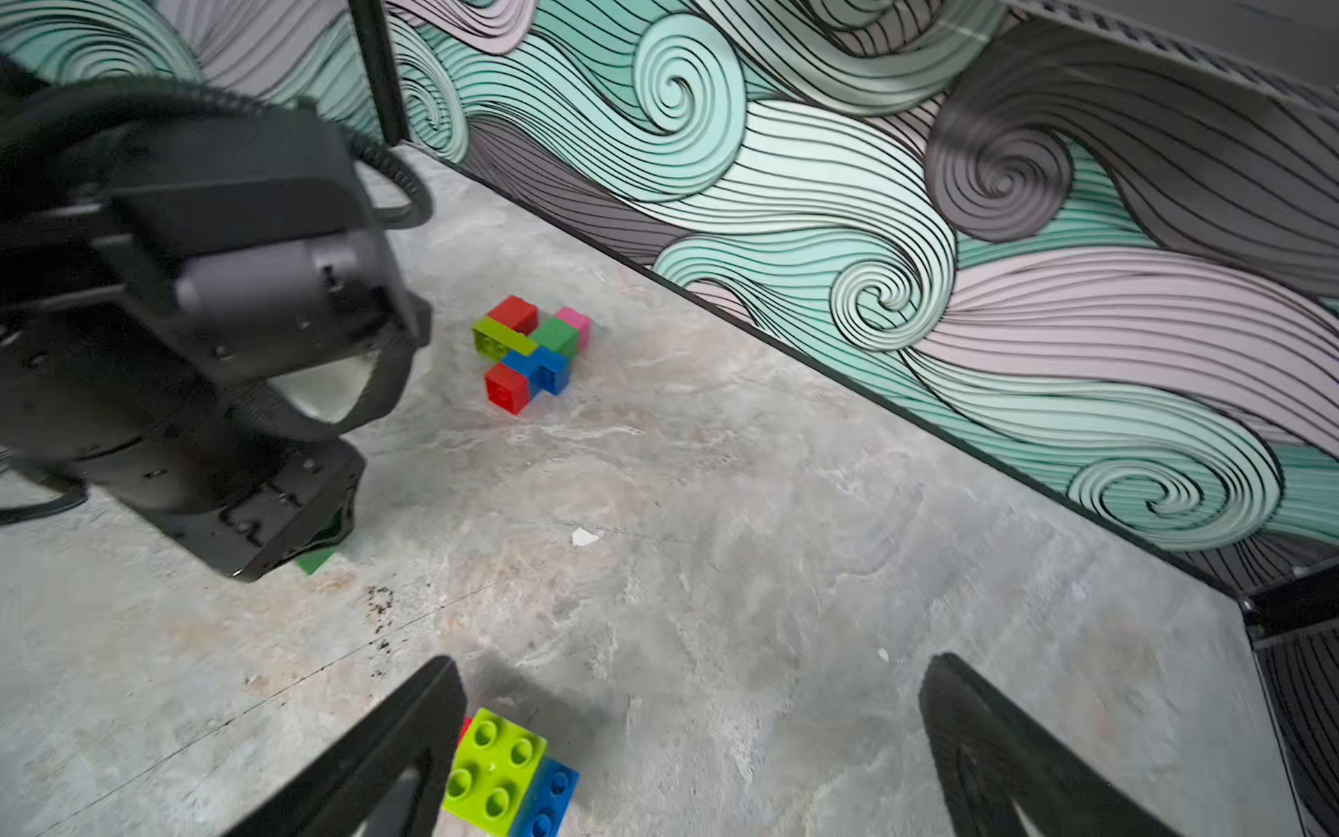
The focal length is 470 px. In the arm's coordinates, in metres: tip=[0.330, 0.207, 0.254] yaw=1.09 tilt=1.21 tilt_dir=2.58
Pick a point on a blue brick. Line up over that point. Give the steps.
Blue brick: at (551, 792)
Spot straight below the gripper: (597, 804)
Error right in the image ≈ -0.027 m
Error up in the image ≈ 0.000 m
Image right, in the arm's axes = (cos(yaw), sin(yaw)) = (cos(1.09), sin(1.09)) = (0.462, 0.887)
Image up, in the arm's axes = (-sin(yaw), cos(yaw)) = (-0.887, 0.462)
Move = error right × image right + error up × image up = -0.027 × (0.462, 0.887) + 0.000 × (-0.887, 0.462) = (-0.012, -0.024) m
Target = tip + move = (0.330, 0.207) + (-0.012, -0.024) = (0.318, 0.183) m
Length of the move = √((-0.012)² + (-0.024)²) = 0.027 m
Already lined up (within 0.02 m)? 0.027 ≥ 0.02, so no
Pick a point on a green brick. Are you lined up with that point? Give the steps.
Green brick: at (495, 338)
Spot straight below the gripper: (597, 804)
Error right in the image ≈ -0.141 m
Error up in the image ≈ 0.324 m
Image right, in the arm's axes = (cos(yaw), sin(yaw)) = (cos(1.09), sin(1.09)) = (0.462, 0.887)
Image up, in the arm's axes = (-sin(yaw), cos(yaw)) = (-0.887, 0.462)
Move = error right × image right + error up × image up = -0.141 × (0.462, 0.887) + 0.324 × (-0.887, 0.462) = (-0.353, 0.025) m
Target = tip + move = (0.330, 0.207) + (-0.353, 0.025) = (-0.023, 0.232) m
Length of the move = √((-0.353)² + 0.025²) = 0.354 m
Lined up (within 0.02 m)? 0.354 ≥ 0.02, so no
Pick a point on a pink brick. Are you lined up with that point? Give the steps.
Pink brick: at (579, 321)
Spot straight below the gripper: (597, 804)
Error right in the image ≈ -0.067 m
Error up in the image ≈ 0.363 m
Image right, in the arm's axes = (cos(yaw), sin(yaw)) = (cos(1.09), sin(1.09)) = (0.462, 0.887)
Image up, in the arm's axes = (-sin(yaw), cos(yaw)) = (-0.887, 0.462)
Move = error right × image right + error up × image up = -0.067 × (0.462, 0.887) + 0.363 × (-0.887, 0.462) = (-0.353, 0.108) m
Target = tip + move = (0.330, 0.207) + (-0.353, 0.108) = (-0.023, 0.315) m
Length of the move = √((-0.353)² + 0.108²) = 0.369 m
Lined up (within 0.02 m)? 0.369 ≥ 0.02, so no
